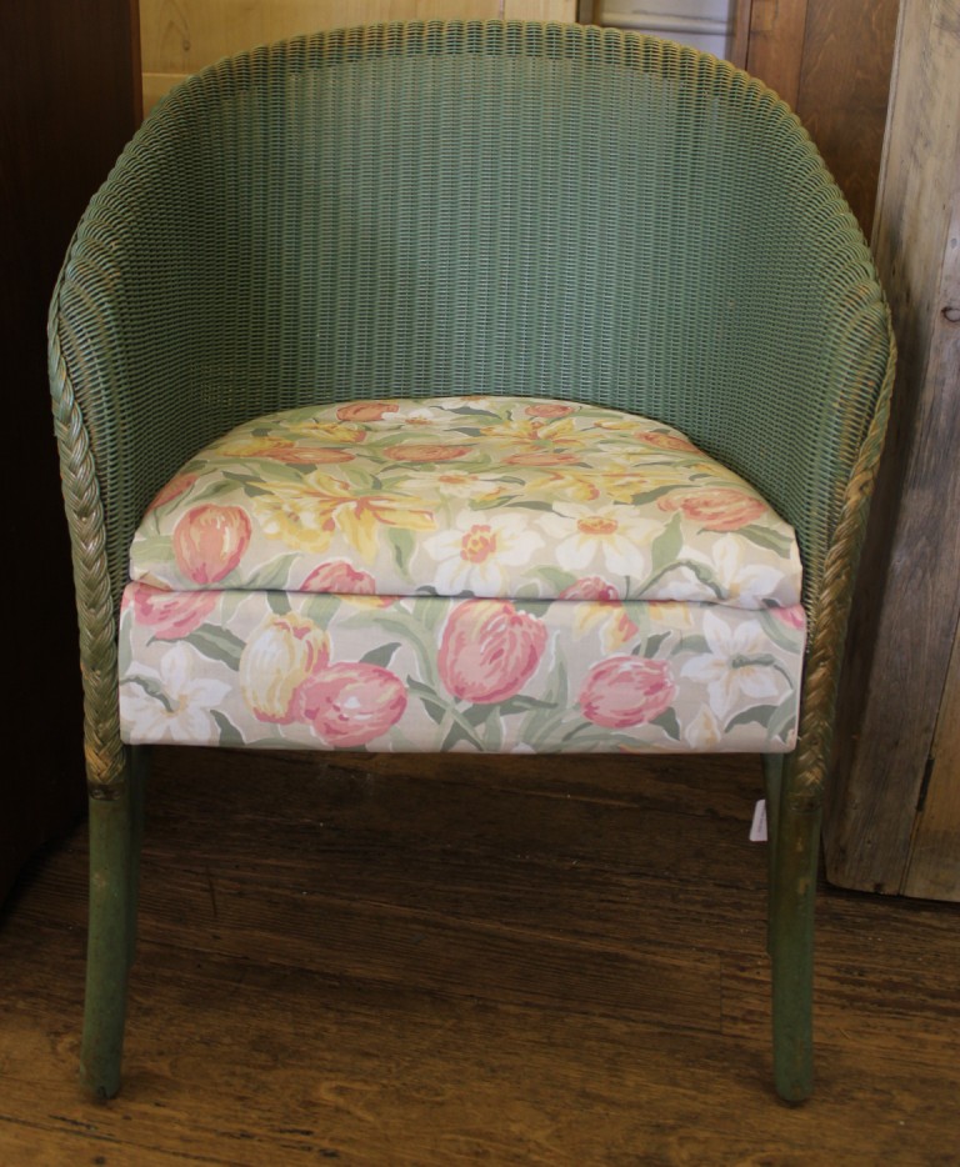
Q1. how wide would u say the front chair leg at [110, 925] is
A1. ~0.03 meters

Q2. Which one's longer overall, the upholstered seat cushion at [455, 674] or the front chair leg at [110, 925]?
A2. the upholstered seat cushion

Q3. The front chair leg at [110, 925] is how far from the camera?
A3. ~1.23 meters

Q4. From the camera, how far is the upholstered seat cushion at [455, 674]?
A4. ~1.17 meters

